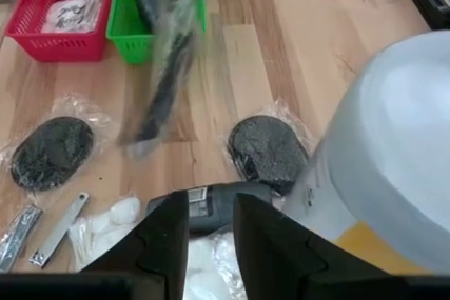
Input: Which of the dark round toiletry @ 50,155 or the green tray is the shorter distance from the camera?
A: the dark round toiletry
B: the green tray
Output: A: the dark round toiletry
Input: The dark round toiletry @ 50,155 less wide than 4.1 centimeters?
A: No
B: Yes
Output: A: No
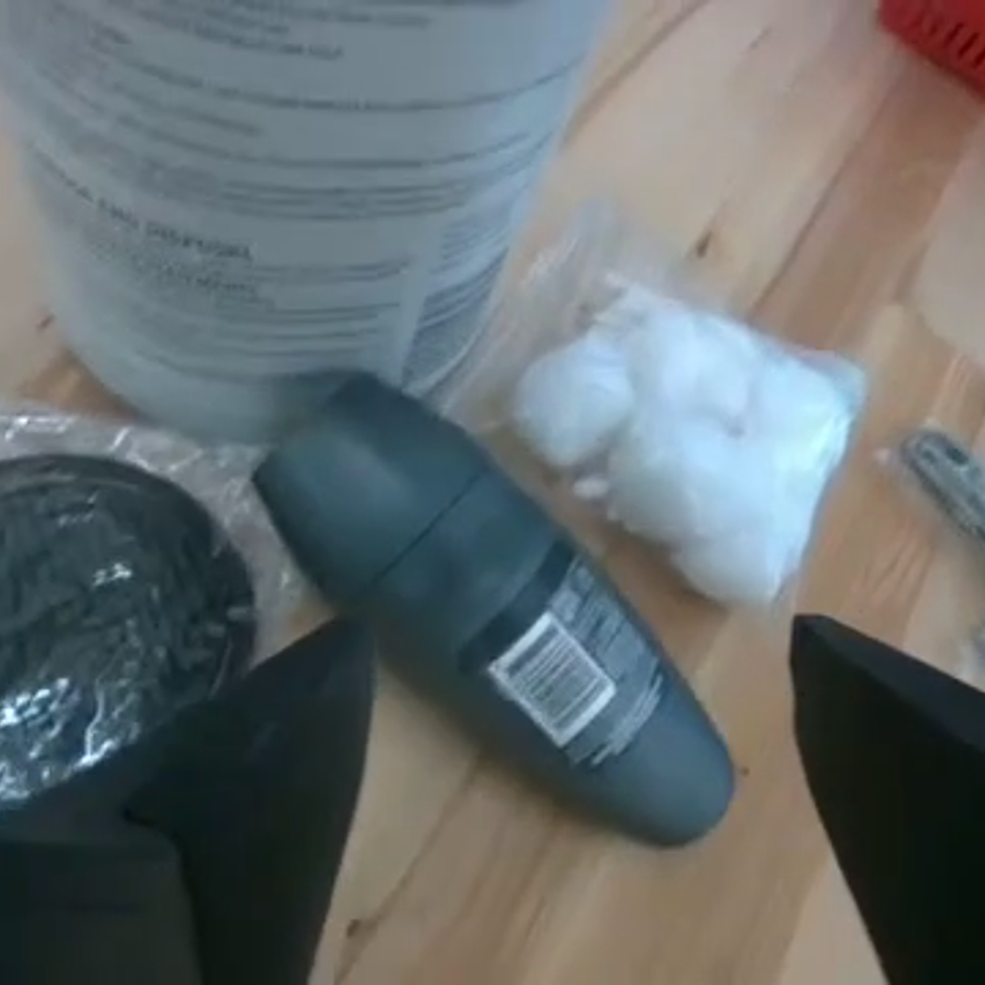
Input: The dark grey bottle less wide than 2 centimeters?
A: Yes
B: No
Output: B: No
